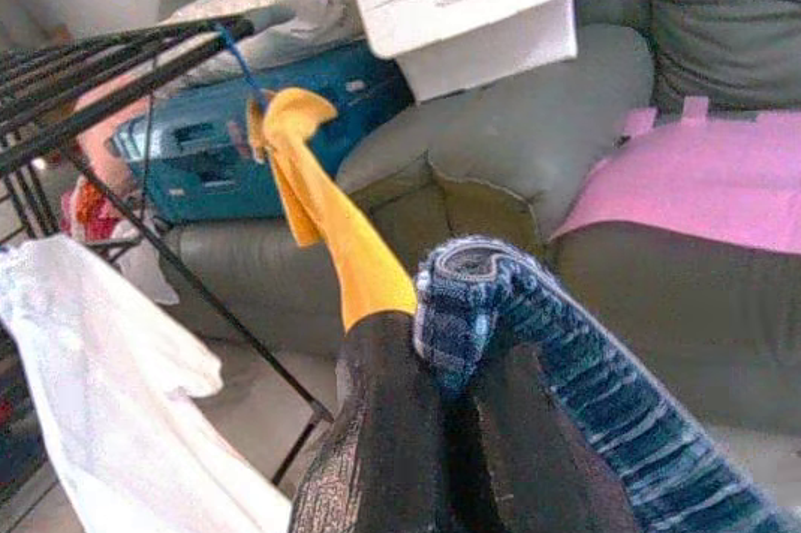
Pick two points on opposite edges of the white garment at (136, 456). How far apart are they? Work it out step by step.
Actual size ≈ 14.7 cm
Opposite edges: (66, 492), (207, 422)
Apparent size = √((207 − 66)² + (492 − 422)²) = 157 px
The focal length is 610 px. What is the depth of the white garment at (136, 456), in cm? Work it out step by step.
Distance = focal length × actual size ÷ apparent size = 610 × 14.7 ÷ 157 = 57.1 cm
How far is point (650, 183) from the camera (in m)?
0.840
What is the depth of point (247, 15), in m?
0.765
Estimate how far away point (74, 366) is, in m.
0.566
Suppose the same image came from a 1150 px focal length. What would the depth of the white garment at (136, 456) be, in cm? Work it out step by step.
Distance = focal length × actual size ÷ apparent size = 1150 × 14.7 ÷ 157 = 107.7 cm
